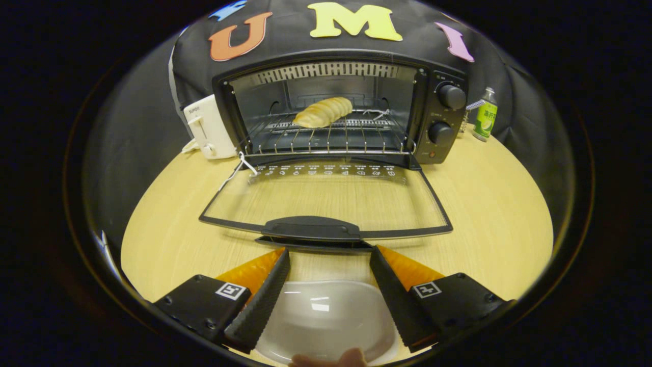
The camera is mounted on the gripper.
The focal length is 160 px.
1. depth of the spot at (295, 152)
Close to 0.228 m.
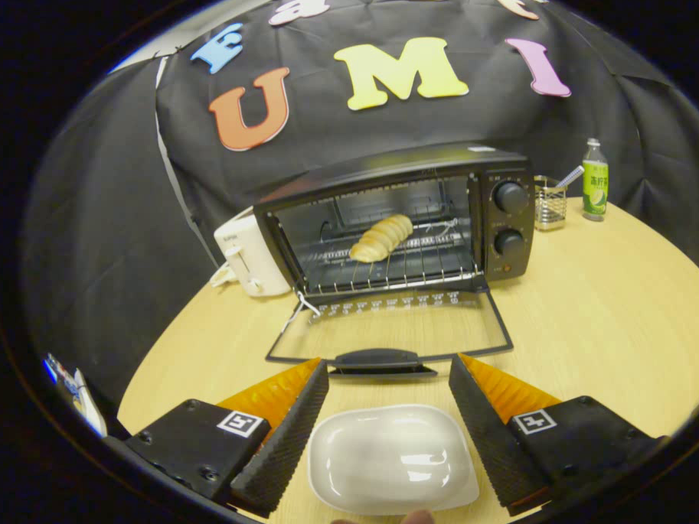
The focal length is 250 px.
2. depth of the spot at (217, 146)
Close to 0.662 m.
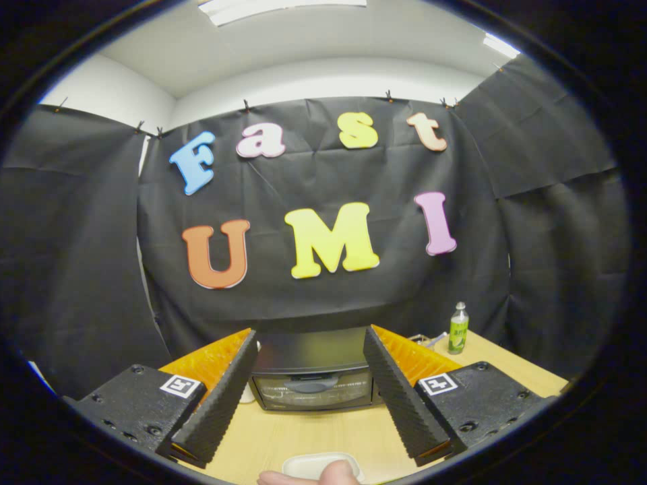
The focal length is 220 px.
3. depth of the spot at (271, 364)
Close to 0.399 m.
